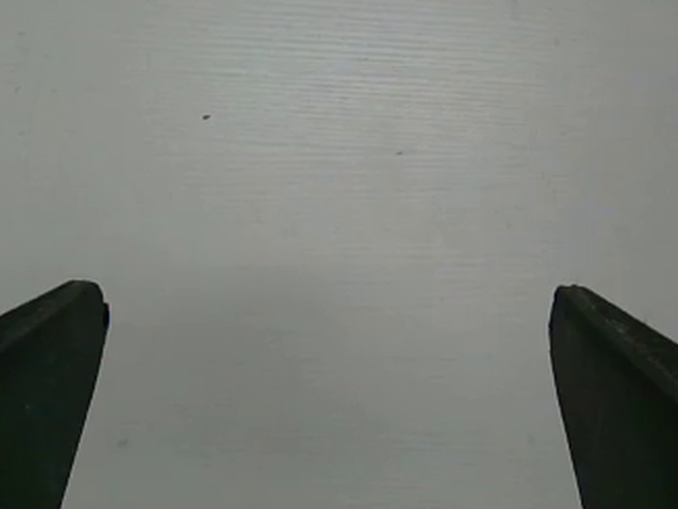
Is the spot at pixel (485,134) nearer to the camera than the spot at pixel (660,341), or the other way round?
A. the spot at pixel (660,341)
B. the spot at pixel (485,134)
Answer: A
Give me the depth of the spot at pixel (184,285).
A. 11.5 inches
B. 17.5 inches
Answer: B
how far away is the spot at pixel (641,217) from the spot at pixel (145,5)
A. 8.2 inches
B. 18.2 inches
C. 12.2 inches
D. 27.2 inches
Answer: C
